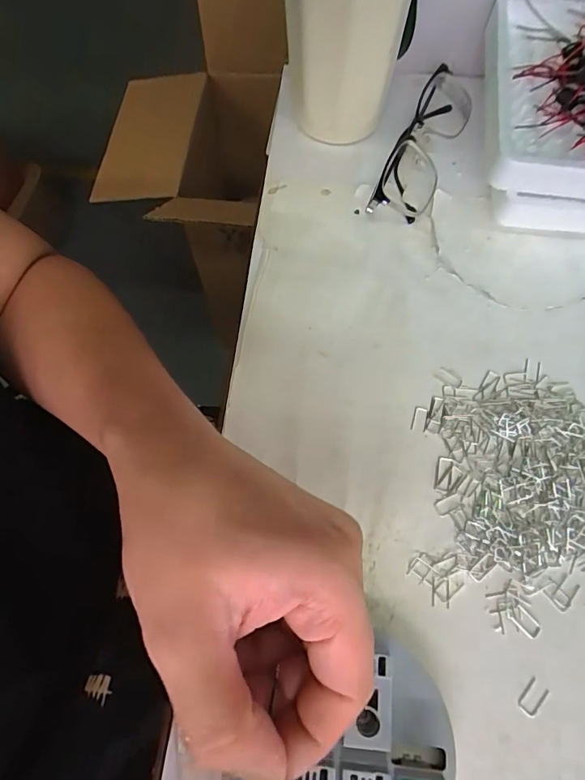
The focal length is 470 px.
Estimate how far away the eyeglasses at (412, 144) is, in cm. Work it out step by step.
Endpoints: (441, 63), (373, 213)
True span ≈ 12.1 cm
Span in pixels = √((441 − 373)² + (213 − 63)²) = 165 px
Distance = focal length × true span ÷ span in pixels = 470 × 12.1 ÷ 165 = 34.5 cm
